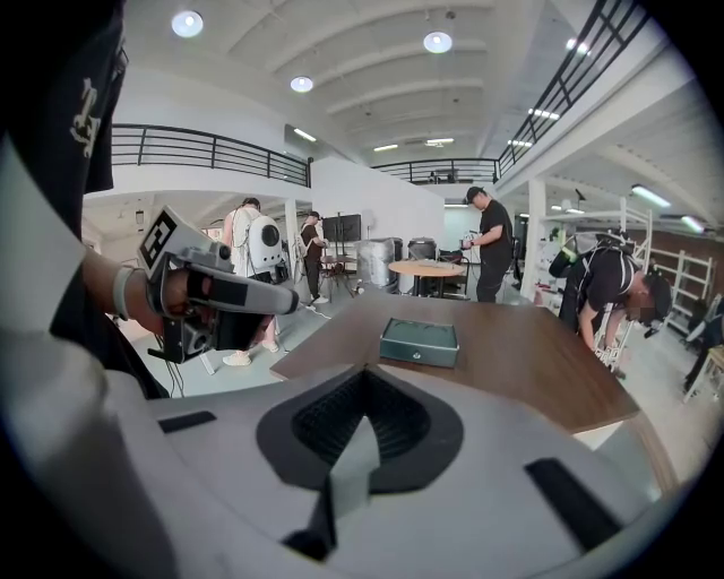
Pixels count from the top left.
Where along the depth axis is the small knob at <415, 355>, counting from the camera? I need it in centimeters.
49.8cm
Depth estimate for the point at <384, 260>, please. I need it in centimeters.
305.3cm
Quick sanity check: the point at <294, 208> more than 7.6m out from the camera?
no
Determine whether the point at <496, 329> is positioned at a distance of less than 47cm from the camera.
no
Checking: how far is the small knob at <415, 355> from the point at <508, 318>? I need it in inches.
23.2in
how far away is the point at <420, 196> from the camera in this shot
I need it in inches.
147.1in
